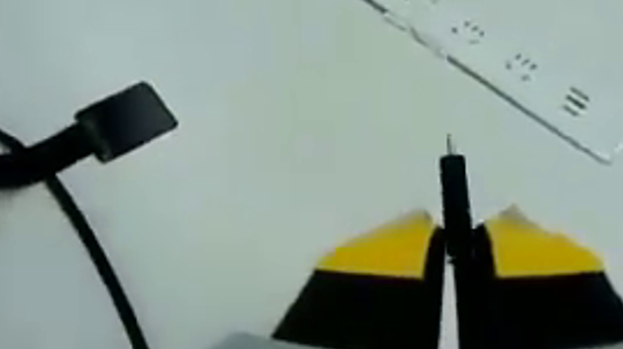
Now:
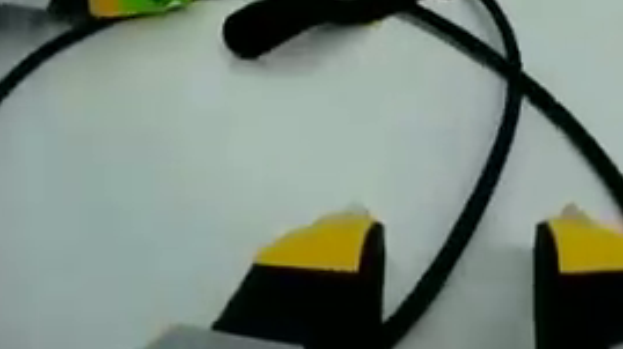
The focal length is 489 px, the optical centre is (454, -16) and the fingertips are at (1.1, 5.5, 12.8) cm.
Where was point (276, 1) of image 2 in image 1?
out of view
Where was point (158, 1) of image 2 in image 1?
out of view
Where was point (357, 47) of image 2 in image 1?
[7, 209]
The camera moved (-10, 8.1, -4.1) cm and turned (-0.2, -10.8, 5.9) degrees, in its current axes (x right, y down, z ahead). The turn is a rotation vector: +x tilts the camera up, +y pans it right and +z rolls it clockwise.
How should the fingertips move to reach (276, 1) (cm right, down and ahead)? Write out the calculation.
Match in image 1: out of view, so can't triangulate
Depth ≈ 18.3 cm
Right of the camera ≈ -7.0 cm
Down from the camera ≈ 0.6 cm
From the fingertips = (right, down, depth) - fingertips = (-7.0, 0.6, 18.3) - (1.1, 5.5, 12.8) = (-8.1, -4.9, 5.5) cm
Between the fingers? no
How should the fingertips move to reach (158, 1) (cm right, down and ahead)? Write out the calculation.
Match in image 1: out of view, so can't triangulate
Depth ≈ 18.7 cm
Right of the camera ≈ -13.0 cm
Down from the camera ≈ 0.7 cm
From the fingertips = (right, down, depth) - fingertips = (-13.0, 0.7, 18.7) - (1.1, 5.5, 12.8) = (-14.1, -4.8, 5.9) cm
Between the fingers? no
